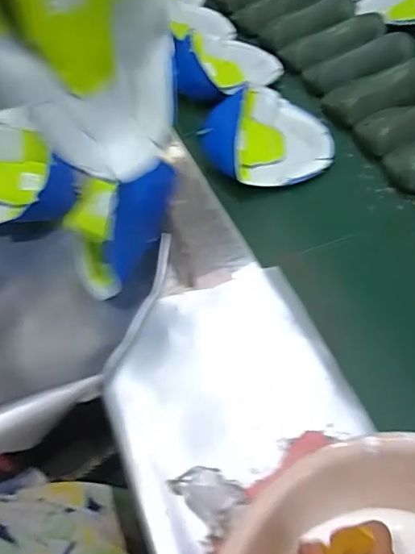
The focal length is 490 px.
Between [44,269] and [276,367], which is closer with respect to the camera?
[276,367]

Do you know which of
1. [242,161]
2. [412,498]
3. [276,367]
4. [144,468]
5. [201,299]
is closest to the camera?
[412,498]

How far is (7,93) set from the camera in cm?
37.3

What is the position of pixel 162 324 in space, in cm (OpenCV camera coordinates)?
(-5.1, 5.5, 60.3)

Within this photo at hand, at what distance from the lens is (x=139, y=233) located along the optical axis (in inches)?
23.21

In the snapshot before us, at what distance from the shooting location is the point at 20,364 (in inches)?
23.08

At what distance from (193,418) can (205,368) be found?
0.060 meters

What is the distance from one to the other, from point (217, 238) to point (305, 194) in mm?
177

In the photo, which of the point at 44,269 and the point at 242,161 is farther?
the point at 242,161

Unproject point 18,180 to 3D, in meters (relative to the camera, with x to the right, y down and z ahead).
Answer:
(-0.258, -0.137, 0.706)

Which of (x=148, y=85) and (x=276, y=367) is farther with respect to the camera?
(x=276, y=367)

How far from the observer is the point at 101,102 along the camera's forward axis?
17.25 inches

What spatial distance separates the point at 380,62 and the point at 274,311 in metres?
0.567

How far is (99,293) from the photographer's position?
589mm

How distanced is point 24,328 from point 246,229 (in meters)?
0.330

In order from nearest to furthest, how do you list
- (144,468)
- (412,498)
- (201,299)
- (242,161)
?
(412,498) → (144,468) → (201,299) → (242,161)

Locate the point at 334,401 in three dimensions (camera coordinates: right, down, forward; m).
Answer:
(0.142, 0.134, 0.533)

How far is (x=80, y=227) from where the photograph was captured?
0.594 metres

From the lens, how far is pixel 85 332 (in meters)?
0.608

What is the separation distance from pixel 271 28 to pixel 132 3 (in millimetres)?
711

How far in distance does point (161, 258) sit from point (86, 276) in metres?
0.091

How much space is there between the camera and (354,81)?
2.864 ft

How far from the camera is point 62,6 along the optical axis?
37.5cm
